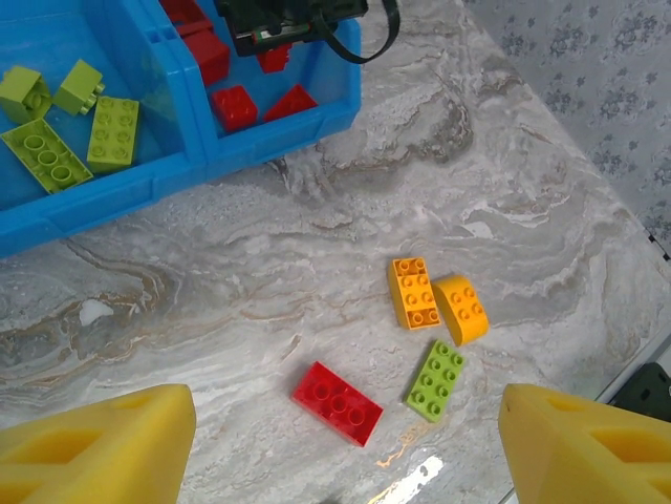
> Is the green brick at (x=34, y=142) leftwards compared to the claw? (Y/N)
Y
> How far ahead of the fingertips is the lime-green brick at (x=24, y=91), measured along the gripper's pointing direction?
25.9 cm more.
> Forward distance along the gripper's axis, fingertips to the orange-yellow brick at (x=406, y=275)?
Looks like 25.7 cm.
> In the gripper frame, how far must I translate up or down so I'm aligned with the green brick at (x=34, y=142)?
Roughly 1.4 cm up.
> sideways + vertical offset from gripper axis to the lime-green brick at (x=24, y=91)
About 24.4 cm to the left and 4.9 cm up.
> From where the fingers are now, what move reaches the blue bin at (x=127, y=39)? Give all three directions.
Head 16.2 cm to the left, 8.4 cm up and 26.9 cm forward.
